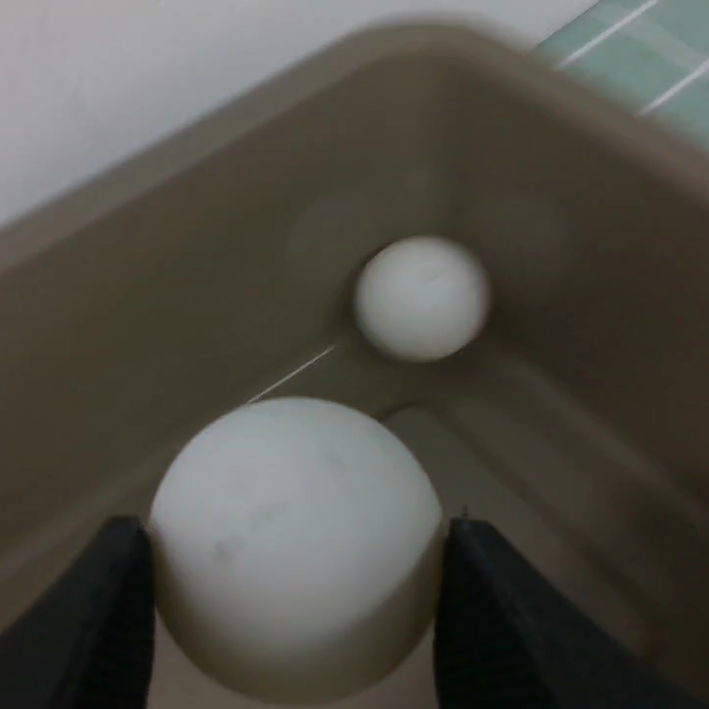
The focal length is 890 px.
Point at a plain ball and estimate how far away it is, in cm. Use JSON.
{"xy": [294, 523], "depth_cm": 10.5}
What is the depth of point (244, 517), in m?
0.106
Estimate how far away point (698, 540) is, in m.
0.251
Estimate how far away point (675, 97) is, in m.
0.367
